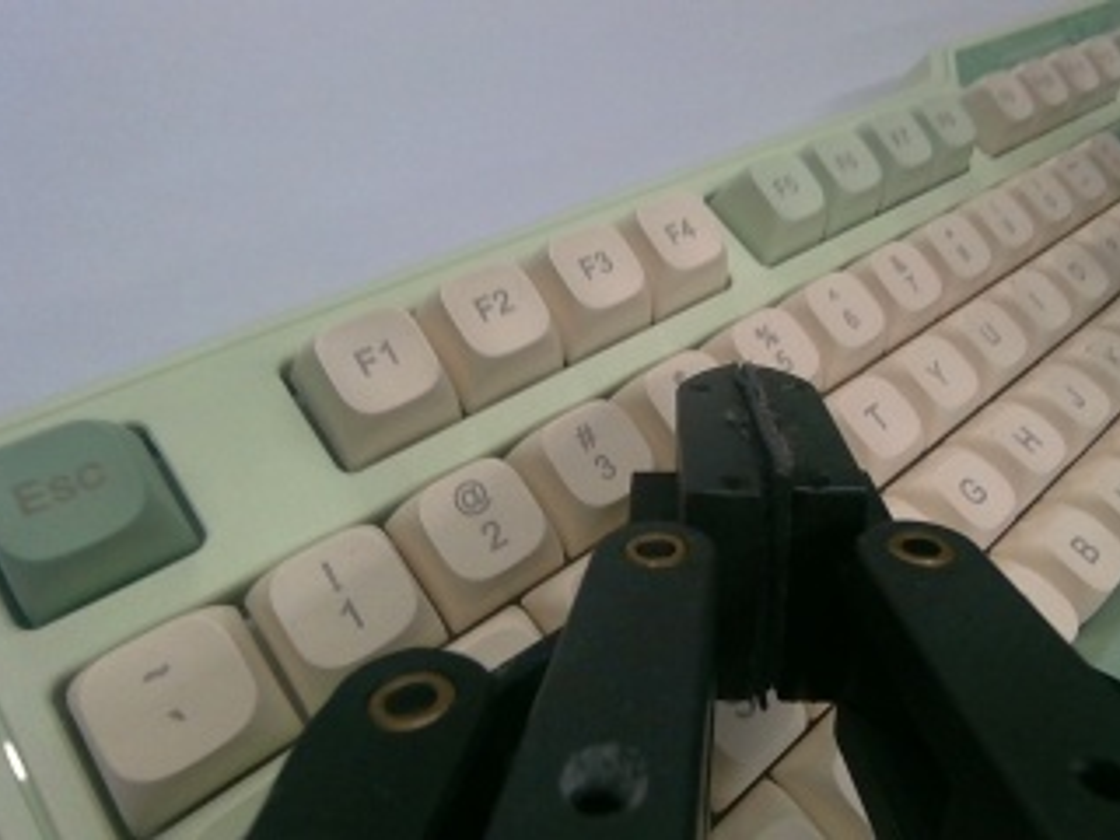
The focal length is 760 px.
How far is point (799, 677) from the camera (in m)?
0.08
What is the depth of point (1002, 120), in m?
0.19
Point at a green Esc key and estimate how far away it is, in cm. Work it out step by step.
Pixel: (82, 516)
Edge pixels: (41, 436), (114, 587)
Apparent span = sqrt((114 - 41)^2 + (587 - 436)^2) = 168 px
Physical span: about 1.9 cm
Distance = focal length * physical span / apparent span = 760 * 1.9 / 168 = 8.6 cm
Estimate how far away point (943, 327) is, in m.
0.15
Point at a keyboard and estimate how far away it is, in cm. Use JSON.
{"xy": [1041, 288], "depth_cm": 16.1}
